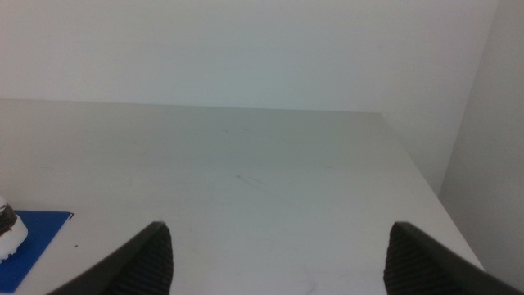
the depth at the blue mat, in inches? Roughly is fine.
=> 14 inches
